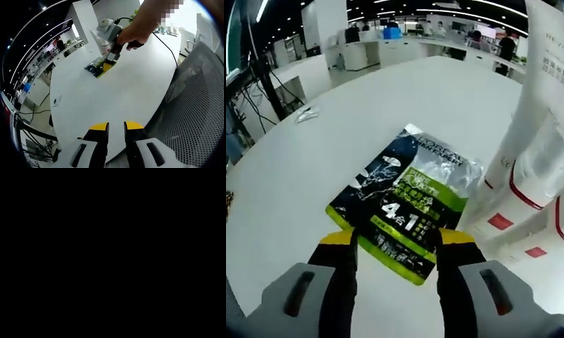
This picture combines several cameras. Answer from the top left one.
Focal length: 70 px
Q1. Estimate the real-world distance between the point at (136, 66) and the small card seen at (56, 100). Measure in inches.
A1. 16.1 in

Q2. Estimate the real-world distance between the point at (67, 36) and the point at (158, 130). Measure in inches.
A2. 253.0 in

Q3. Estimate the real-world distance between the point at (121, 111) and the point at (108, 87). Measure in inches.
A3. 3.8 in

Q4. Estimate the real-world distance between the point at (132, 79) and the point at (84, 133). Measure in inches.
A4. 8.8 in

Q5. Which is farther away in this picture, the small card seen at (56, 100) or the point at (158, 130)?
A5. the small card seen at (56, 100)

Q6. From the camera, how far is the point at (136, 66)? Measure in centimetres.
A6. 28.2 cm

